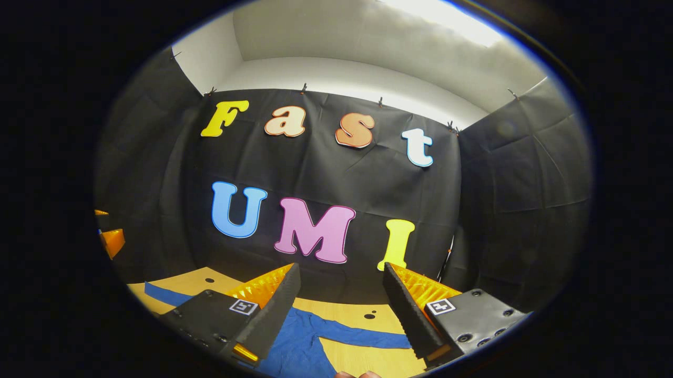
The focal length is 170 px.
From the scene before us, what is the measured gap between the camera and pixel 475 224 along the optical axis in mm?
721

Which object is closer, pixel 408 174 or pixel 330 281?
pixel 330 281

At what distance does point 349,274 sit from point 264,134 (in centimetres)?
100.5

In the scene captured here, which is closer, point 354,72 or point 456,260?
point 456,260

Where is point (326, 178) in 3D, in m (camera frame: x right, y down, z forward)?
(-0.058, -0.082, 0.829)

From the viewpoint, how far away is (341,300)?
75.0 cm

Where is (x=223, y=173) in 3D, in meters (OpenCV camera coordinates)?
(-0.659, -0.130, 0.796)

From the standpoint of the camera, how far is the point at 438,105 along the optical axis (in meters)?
1.69

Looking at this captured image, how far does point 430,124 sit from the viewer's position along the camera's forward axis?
1050 mm

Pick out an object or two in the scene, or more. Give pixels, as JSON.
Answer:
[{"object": "sleeve", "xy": [363, 336]}]

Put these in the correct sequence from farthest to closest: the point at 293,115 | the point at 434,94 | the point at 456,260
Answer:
the point at 434,94
the point at 293,115
the point at 456,260

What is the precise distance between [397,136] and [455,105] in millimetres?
1902

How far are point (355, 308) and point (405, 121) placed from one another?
4.505ft

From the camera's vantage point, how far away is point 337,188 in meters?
0.82

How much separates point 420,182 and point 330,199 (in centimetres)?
51.9

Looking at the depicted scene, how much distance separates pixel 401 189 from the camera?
85.5 cm

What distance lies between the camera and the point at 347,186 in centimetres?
83.3

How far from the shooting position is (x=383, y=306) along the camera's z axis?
2.431ft
